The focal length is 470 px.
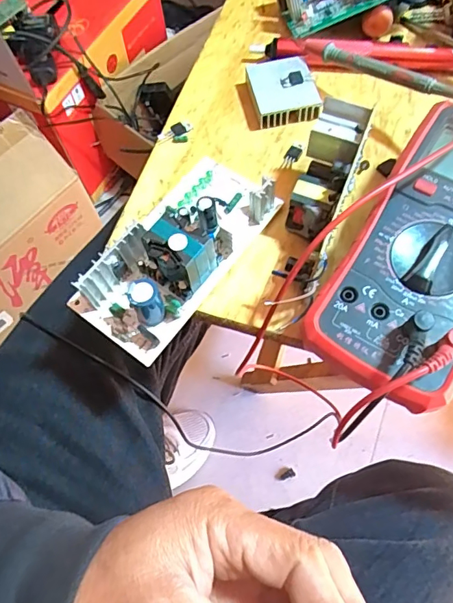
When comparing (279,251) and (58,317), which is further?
(58,317)

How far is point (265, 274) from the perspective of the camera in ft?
1.033

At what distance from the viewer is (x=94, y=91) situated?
863 millimetres

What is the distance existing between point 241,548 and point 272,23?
16.62 inches

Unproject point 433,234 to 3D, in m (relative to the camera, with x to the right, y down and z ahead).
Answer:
(0.118, -0.038, 0.266)

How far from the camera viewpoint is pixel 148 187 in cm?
34.8

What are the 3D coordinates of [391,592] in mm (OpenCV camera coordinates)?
(126, 221, 356)

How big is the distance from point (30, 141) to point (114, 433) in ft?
1.546

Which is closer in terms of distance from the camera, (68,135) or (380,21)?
(380,21)

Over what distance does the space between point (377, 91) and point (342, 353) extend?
0.779 ft

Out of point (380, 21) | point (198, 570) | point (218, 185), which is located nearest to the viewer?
point (198, 570)

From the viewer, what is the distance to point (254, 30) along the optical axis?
414 millimetres

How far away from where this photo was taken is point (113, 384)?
1.225 ft

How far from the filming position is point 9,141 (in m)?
0.637

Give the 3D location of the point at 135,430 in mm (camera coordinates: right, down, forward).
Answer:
(-71, 100, 365)

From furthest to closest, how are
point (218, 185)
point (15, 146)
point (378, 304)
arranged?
point (15, 146) > point (218, 185) > point (378, 304)

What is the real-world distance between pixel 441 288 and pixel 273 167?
0.155m

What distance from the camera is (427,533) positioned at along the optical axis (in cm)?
37.8

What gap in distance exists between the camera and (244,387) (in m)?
0.815

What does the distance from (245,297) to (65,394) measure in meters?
0.170

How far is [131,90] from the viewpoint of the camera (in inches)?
36.16

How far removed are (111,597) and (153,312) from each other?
0.161 m

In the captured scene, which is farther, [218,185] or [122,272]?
[218,185]
